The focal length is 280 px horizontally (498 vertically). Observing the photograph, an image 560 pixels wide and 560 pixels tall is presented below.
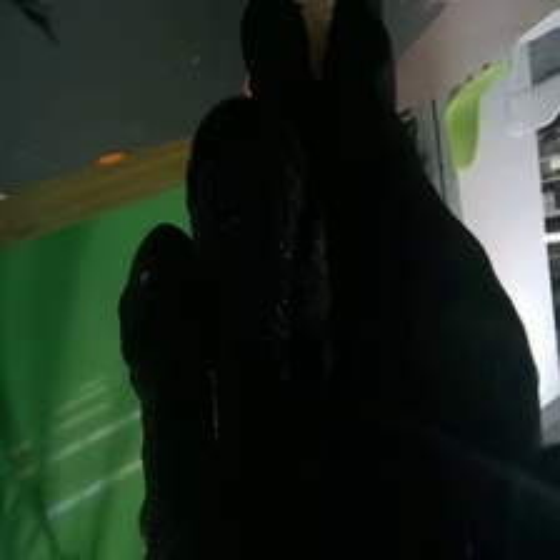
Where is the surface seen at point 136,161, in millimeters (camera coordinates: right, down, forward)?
(-145, -65, 278)

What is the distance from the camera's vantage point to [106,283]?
113.1cm

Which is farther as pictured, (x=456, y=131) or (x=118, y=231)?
(x=456, y=131)

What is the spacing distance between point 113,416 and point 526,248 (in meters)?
3.643

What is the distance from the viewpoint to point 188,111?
0.239m

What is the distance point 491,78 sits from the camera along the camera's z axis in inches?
100.34

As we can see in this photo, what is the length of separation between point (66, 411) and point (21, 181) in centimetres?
113.4

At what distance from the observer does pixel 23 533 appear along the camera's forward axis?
1057mm

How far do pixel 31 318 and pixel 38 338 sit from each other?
49mm

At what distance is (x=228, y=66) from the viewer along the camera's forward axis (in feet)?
0.688

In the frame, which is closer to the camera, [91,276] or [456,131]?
[91,276]

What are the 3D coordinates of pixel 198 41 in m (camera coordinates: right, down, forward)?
(-0.053, -0.085, 0.179)

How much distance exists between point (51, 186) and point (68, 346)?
3.509ft

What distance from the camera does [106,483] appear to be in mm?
1154

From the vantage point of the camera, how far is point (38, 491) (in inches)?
42.42

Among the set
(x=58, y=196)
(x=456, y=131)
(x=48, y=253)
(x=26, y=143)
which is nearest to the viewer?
(x=26, y=143)

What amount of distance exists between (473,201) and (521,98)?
0.835 metres

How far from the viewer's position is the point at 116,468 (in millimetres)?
1167

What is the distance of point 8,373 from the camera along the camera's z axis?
1.052 metres

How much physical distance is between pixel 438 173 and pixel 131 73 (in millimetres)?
2913

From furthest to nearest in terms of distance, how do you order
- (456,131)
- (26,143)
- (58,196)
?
(456,131)
(58,196)
(26,143)

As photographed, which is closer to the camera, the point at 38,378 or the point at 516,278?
the point at 38,378

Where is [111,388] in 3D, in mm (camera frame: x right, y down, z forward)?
(-706, 256, 1155)
